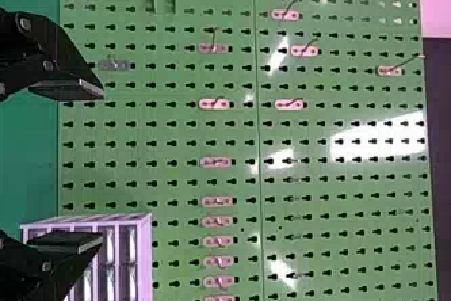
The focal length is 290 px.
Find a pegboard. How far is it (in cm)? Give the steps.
Location: (310, 136)
Edge pixels: (60, 162), (428, 162)
Span in the image = 428 - 60 = 368 px
True span ≈ 98.3 cm
Depth = focal length * true span / span in the image = 290 * 98.3 / 368 = 77.5 cm
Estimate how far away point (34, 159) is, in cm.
60.5
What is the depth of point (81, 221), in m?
0.575
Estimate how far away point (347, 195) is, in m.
0.789
